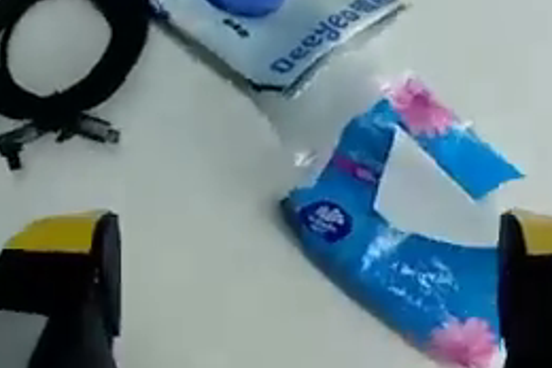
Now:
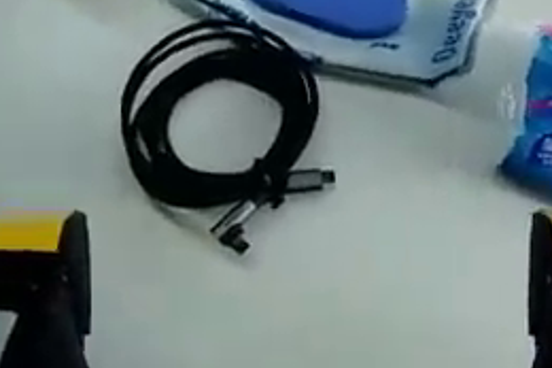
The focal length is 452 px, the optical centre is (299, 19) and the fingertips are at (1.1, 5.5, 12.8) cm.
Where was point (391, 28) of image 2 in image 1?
[254, 13]
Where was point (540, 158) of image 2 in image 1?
[310, 221]
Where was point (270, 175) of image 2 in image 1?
[67, 109]
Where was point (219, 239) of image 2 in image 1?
out of view
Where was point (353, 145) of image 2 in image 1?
[156, 114]
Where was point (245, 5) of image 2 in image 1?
out of view
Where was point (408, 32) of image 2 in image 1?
[267, 25]
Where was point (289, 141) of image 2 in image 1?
[95, 85]
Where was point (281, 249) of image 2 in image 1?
[47, 181]
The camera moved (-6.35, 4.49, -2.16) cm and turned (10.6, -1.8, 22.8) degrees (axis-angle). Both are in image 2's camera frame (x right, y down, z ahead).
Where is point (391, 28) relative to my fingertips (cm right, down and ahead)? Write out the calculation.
Match in image 1: (254, 13)
Lens distortion: small
With the camera's turn undone = (254, 13) rotated by (-10.6, 1.8, -22.8) degrees = (285, 111)
Disparity in x = 285 − 391 = -106 px
Pixels from centre = 285 − 299 = -14 px
Depth = (focal length × move right − pixels from centre × move ahead) / disparity = (452 × (-6.35) − (-14) × (-2.16)) / (-106) = (-2870.2 − 30.24) / (-106) = -2900.44 / (-106) = 27.4 cm
Right of the camera = (x − centre x) × depth / focal length = (391 − 299) × 27.4 / 452 = 5.6 cm
Down from the camera = (y − centre y) × depth / focal length = (28 − 19) × 27.4 / 452 = 0.5 cm
From the fingertips = (right, down, depth) − fingertips = (5.6, 0.5, 27.4) − (1.1, 5.5, 12.8) = (4.5, -5.0, 14.6) cm
Between the fingers? no
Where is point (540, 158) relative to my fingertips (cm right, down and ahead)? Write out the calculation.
Match in image 1: (310, 221)
Lens distortion: significant, but it mostly cancels in the depth
With the camera's turn undone = (310, 221) rotated by (-10.6, 1.8, -22.8) degrees = (430, 304)
Disparity in y = 304 − 158 = 146 px
Pixels from centre = 304 − 19 = 285 px
Depth = (focal length × move down − pixels from centre × move ahead) / disparity = (452 × 4.49 − 285 × (-2.16)) / 146 = (2029.48 − (-615.6)) / 146 = 2645.08 / 146 = 18.1 cm
Right of the camera ≈ 11.1 cm
Down from the camera ≈ 6.5 cm
From the fingertips = (right, down, depth) − fingertips = (11.1, 6.5, 18.1) − (1.1, 5.5, 12.8) = (10.0, 1.0, 5.3) cm
Between the fingers? no
